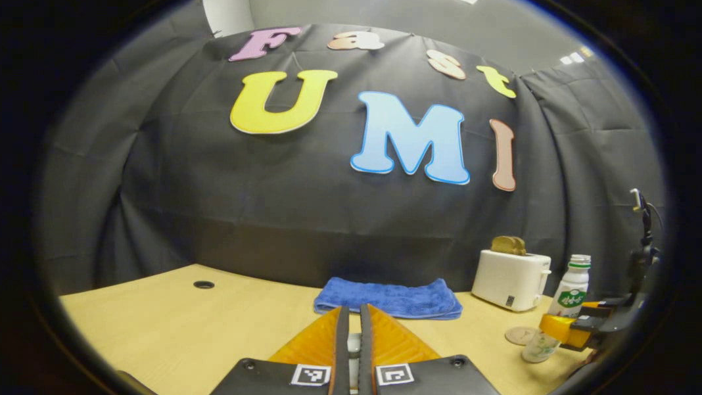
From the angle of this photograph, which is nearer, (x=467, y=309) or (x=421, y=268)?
(x=467, y=309)

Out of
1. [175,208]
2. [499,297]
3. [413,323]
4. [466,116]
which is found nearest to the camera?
[413,323]

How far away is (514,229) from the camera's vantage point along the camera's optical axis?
0.592 meters

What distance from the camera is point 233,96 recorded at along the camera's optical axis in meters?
0.602

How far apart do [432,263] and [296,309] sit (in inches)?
16.00

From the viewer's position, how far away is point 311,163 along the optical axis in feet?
1.899

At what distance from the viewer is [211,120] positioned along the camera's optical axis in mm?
574

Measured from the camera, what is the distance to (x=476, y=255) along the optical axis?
566 millimetres

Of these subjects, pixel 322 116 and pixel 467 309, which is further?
pixel 322 116

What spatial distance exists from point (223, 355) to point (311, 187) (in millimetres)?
491

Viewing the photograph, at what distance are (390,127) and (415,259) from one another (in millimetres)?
454

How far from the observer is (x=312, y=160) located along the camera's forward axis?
58.1 centimetres

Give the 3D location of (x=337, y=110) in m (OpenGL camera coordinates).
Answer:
(-0.042, 0.318, -0.617)

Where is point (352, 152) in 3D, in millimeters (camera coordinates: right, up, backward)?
(5, 148, -590)

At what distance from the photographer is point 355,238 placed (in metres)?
0.555

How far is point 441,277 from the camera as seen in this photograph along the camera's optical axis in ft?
1.824

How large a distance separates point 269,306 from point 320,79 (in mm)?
802

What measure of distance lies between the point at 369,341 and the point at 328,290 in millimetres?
462

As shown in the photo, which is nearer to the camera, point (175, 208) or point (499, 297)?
point (499, 297)

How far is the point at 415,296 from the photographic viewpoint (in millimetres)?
468

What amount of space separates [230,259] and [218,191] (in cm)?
24.4

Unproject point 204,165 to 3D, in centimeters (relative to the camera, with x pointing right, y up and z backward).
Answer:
(-47.0, 13.0, -55.4)

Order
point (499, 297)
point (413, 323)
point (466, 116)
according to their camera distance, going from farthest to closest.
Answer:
point (466, 116) > point (499, 297) > point (413, 323)
